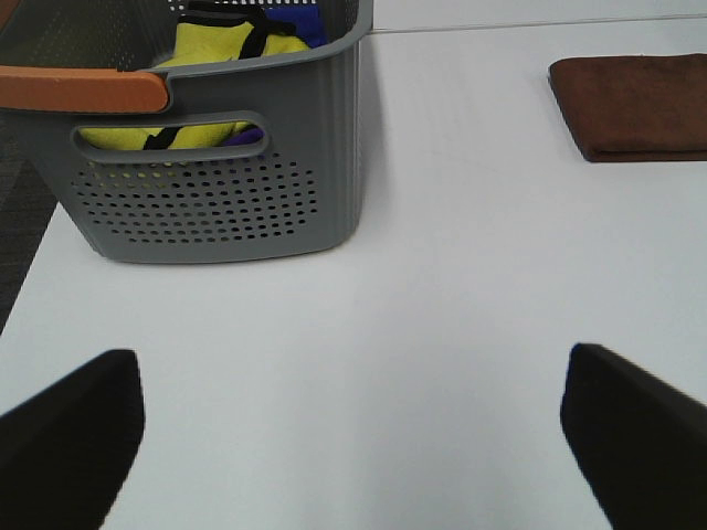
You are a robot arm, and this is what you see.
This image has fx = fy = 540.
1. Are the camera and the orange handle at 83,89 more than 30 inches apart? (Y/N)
N
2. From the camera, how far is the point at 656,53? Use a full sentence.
The distance between the camera and the point at 656,53 comes out to 23.2 inches.
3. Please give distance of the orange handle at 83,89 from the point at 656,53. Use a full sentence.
Between the orange handle at 83,89 and the point at 656,53, the distance is 22.4 inches.
